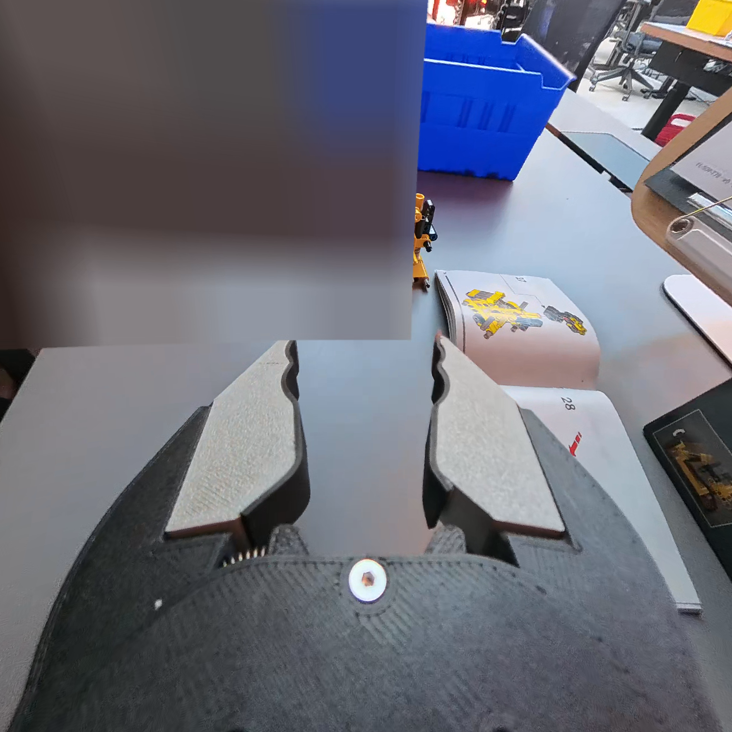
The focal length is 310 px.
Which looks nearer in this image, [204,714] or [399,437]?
[204,714]

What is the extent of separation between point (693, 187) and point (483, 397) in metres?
0.271

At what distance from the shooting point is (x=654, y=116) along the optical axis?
5.873ft

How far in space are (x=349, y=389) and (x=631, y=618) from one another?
0.163 m

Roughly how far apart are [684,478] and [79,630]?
0.256 metres

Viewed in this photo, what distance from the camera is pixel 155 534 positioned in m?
0.060

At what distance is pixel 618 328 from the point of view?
254mm

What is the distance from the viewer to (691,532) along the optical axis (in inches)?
6.53

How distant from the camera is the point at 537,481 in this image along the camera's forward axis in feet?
0.230

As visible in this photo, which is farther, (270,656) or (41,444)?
(41,444)

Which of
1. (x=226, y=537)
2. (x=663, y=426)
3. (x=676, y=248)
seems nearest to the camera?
(x=226, y=537)

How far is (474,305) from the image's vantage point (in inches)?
8.90

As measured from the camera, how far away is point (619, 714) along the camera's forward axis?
0.037m

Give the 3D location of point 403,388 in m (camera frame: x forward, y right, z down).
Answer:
(0.205, 0.025, 0.015)

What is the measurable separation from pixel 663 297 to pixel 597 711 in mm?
361

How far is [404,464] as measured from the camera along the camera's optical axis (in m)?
0.175

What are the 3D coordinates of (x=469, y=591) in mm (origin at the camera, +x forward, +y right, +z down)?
(48, 16, 35)

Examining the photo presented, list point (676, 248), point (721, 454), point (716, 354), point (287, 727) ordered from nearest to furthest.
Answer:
point (287, 727) → point (721, 454) → point (676, 248) → point (716, 354)

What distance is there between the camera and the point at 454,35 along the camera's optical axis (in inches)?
16.83

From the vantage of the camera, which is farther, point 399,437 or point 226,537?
point 399,437

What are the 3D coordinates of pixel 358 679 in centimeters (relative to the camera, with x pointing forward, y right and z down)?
(4.0, -0.1, 4.0)

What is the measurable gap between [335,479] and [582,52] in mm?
1597
